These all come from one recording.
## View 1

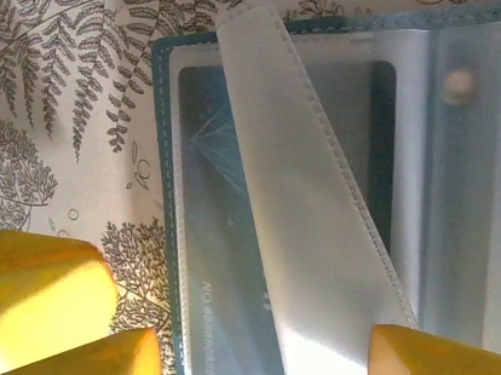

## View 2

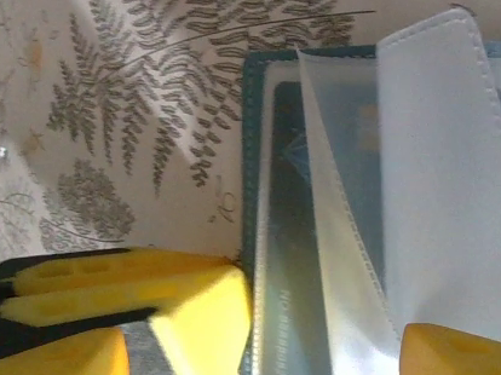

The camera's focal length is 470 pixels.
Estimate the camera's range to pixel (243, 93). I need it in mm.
137 millimetres
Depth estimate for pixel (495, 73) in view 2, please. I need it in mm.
90 millimetres
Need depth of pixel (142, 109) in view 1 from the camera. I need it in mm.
145 millimetres
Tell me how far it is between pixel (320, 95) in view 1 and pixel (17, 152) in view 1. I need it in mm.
148 millimetres
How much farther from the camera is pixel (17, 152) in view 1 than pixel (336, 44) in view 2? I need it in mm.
72 millimetres
